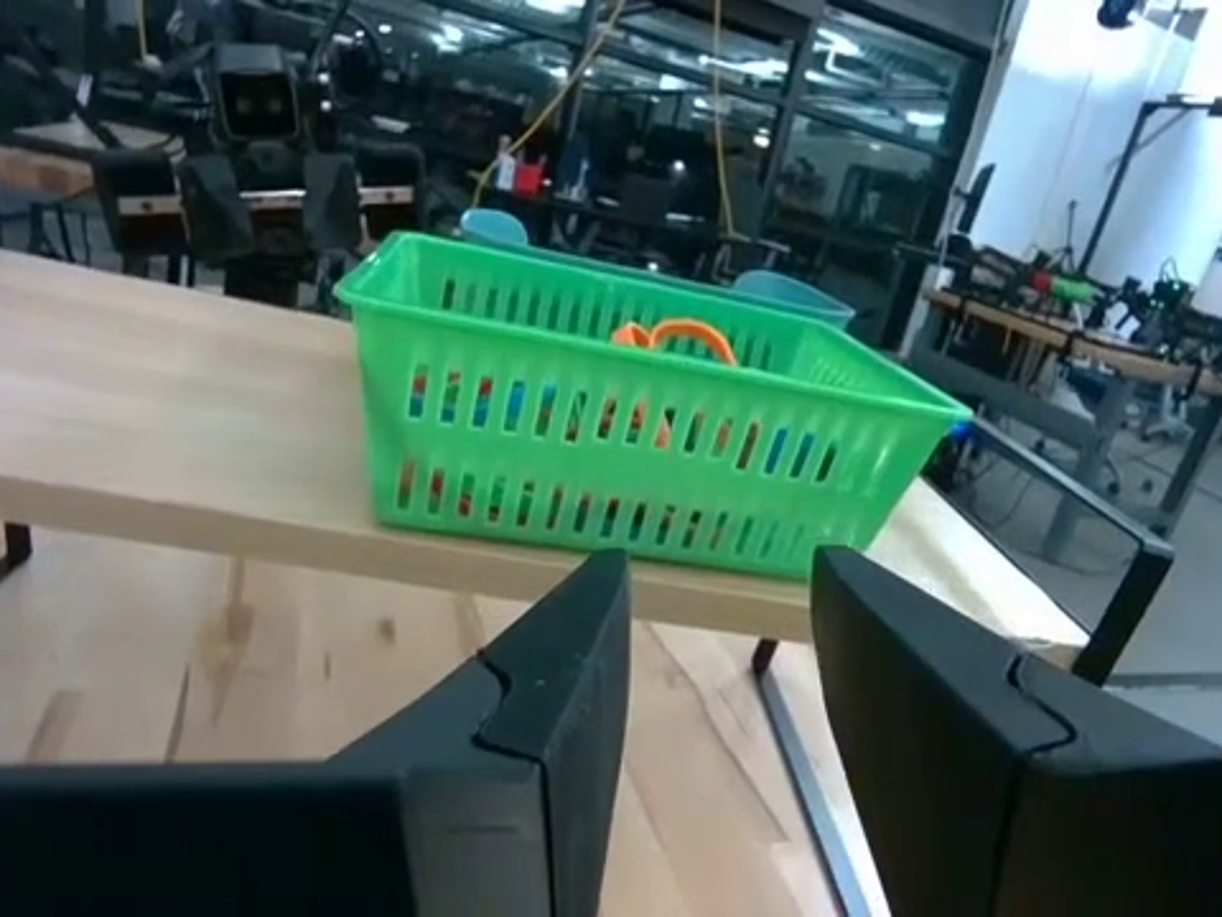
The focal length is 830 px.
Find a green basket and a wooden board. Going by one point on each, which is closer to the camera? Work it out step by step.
Green basket: pixel (571, 441), depth: about 19.6 cm
Wooden board: pixel (95, 403), depth: about 23.4 cm
Depths: 19.6 < 23.4
Closer: green basket
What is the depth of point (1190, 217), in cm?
378.2
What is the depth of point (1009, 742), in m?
0.061
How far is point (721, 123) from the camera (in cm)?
457.2
